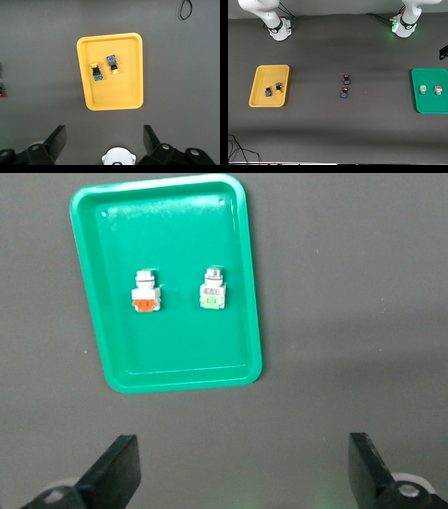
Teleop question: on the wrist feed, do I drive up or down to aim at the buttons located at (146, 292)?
Up
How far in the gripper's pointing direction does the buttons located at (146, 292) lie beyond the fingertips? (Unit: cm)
Around 40.3 centimeters
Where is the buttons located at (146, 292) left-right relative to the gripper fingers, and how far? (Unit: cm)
Left: 18.1 centimeters
